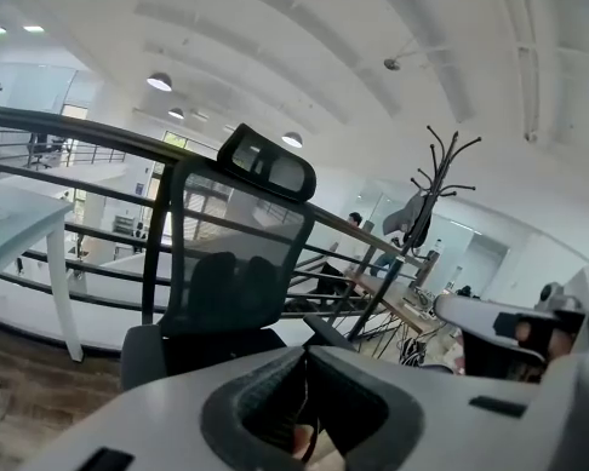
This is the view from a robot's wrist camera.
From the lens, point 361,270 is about 1.4 m away.
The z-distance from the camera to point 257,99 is 4.0 m.
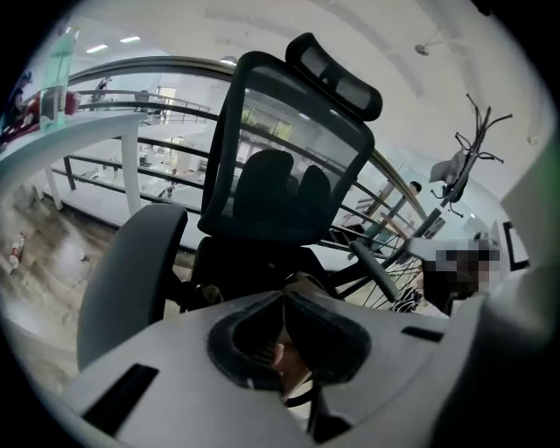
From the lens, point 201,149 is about 0.5 m away.
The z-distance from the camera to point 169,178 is 0.6 m.
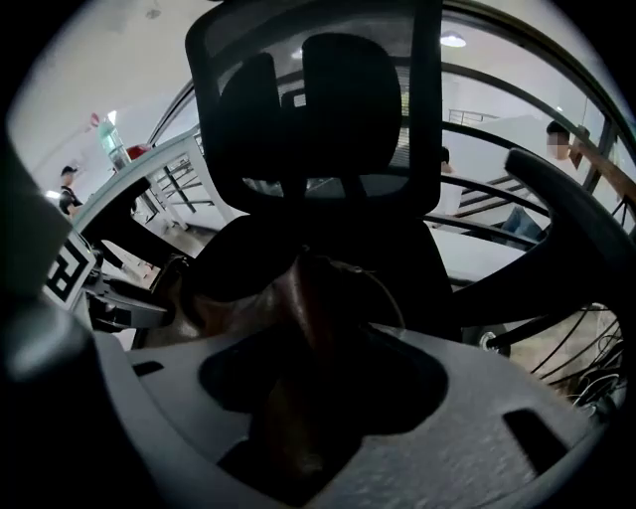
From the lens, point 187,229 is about 1.3 m away.
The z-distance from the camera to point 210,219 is 1.2 m.
